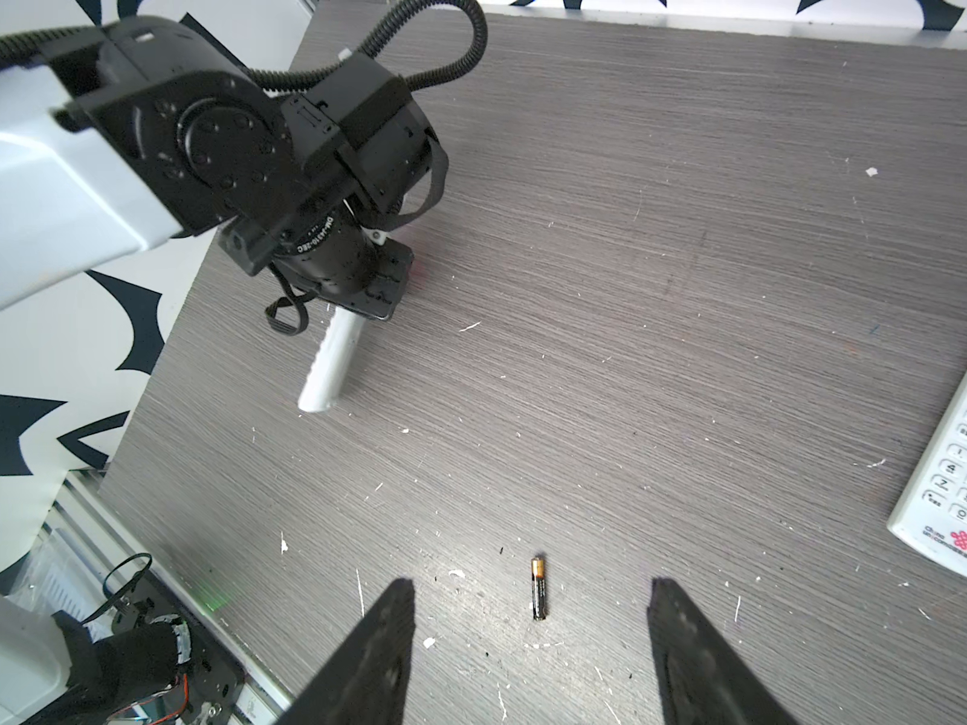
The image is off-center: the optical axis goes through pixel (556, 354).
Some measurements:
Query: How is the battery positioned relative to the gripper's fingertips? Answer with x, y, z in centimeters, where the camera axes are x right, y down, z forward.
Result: (0.4, 11.9, 23.9)
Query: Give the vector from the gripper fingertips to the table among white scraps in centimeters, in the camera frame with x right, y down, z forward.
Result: (-7.0, 12.2, 27.1)
